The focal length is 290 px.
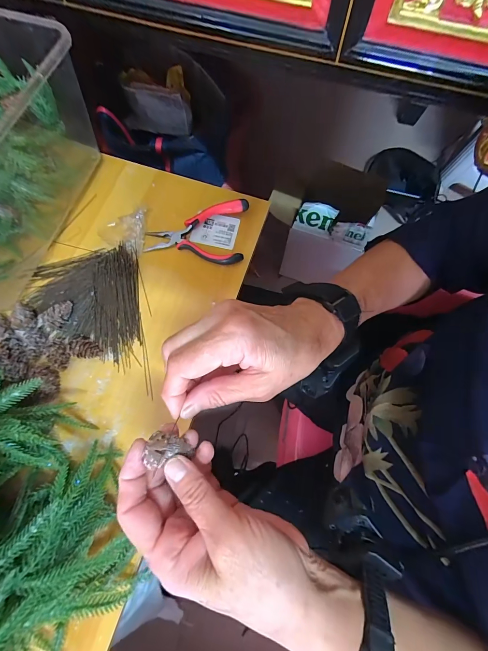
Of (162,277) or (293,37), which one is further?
(162,277)

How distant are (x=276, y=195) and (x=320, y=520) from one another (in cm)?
65.2

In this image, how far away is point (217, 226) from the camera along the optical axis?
1.297ft

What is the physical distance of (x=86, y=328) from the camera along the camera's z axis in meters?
0.345

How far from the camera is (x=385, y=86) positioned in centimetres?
28.8

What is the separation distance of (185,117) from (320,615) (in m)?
0.781

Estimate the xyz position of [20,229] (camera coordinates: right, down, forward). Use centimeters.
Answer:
(-27.9, -12.0, 36.5)

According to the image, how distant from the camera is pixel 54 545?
231 millimetres

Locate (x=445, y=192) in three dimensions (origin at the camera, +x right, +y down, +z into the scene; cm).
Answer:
(71.2, -47.0, 103.5)

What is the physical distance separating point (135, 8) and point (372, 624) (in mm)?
533

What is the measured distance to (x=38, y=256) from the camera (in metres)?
0.372

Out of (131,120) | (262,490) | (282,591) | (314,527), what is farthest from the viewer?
(131,120)

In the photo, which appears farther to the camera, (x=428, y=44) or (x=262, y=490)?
(x=262, y=490)

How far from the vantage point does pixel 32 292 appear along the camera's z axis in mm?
359

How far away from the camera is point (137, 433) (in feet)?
1.038

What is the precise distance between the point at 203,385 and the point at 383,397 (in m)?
0.187

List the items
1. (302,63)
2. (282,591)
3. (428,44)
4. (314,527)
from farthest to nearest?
(314,527)
(302,63)
(428,44)
(282,591)

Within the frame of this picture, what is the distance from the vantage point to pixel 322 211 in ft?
2.153

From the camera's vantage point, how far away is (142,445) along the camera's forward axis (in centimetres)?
19.2

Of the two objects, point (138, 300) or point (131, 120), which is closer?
point (138, 300)

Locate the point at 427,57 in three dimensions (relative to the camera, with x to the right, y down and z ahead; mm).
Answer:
(163, -237, 259)

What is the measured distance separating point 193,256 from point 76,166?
0.690 feet

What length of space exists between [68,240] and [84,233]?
0.022 metres
